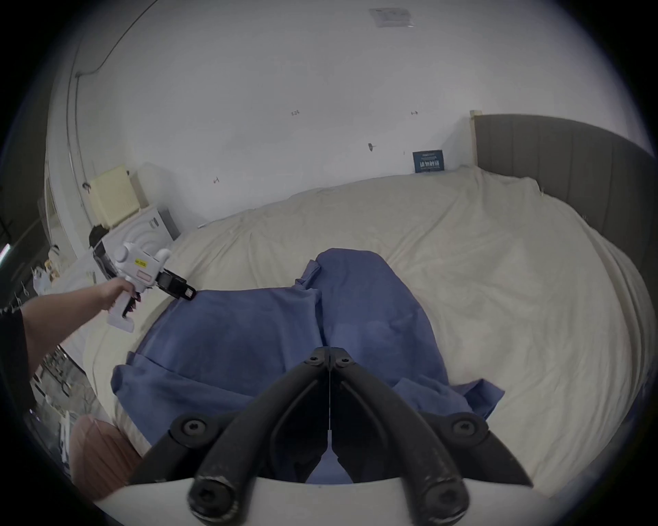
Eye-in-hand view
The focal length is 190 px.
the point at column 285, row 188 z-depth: 108 centimetres.
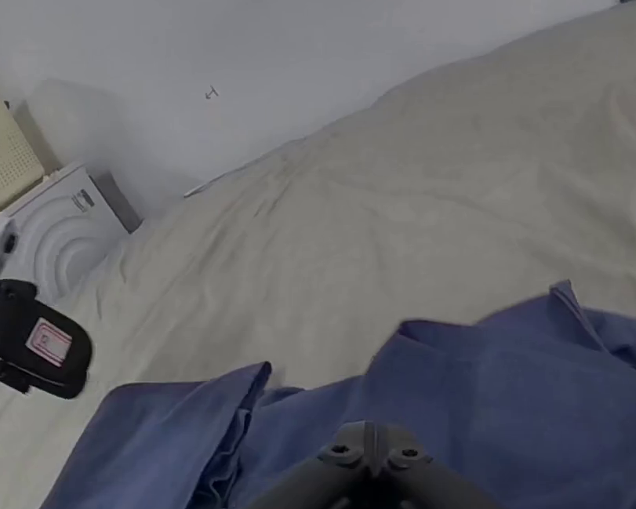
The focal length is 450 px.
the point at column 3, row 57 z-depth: 156 centimetres.
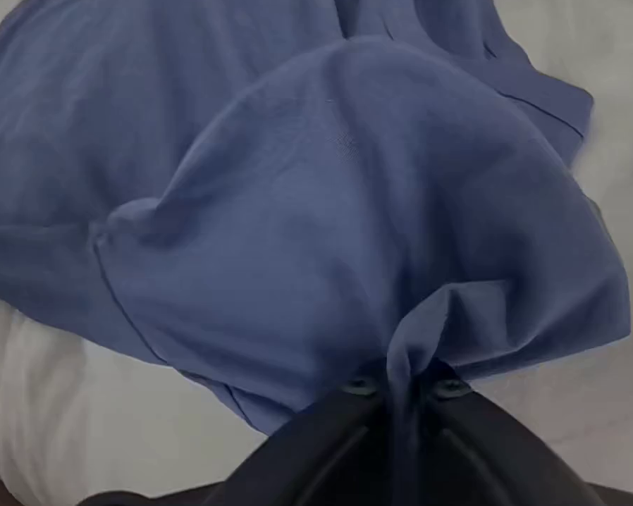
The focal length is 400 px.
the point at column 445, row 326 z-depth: 11 centimetres.
